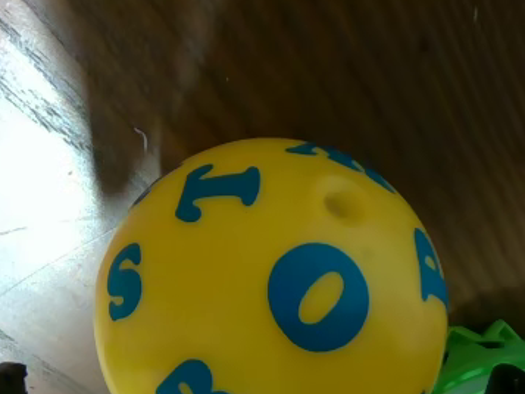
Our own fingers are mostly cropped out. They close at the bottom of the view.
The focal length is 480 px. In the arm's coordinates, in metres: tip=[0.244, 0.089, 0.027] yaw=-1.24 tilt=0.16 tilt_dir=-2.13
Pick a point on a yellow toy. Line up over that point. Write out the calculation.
Yellow toy: at (272, 296)
Spot straight below the gripper: (231, 263)
Gap right in the image ≈ 0.002 m
Gap up in the image ≈ 0.037 m (measured parallel to the ground, though from here the point appears below the landing spot)
Image right, in the arm's axes = (cos(yaw), sin(yaw)) = (cos(-1.24), sin(-1.24)) = (0.325, -0.946)
Image up, in the arm's axes = (-sin(yaw), cos(yaw)) = (0.946, 0.325)
Move = gap right × image right + gap up × image up = 0.002 × (0.325, -0.946) + 0.037 × (0.946, 0.325) = (0.036, 0.010) m
New position = tip + move = (0.244, 0.089) + (0.036, 0.010) = (0.280, 0.099) m
Distance to move = √(0.036² + 0.010²) = 0.037 m
Lined up to begin with (within 0.02 m)? 0.037 ≥ 0.02, so no
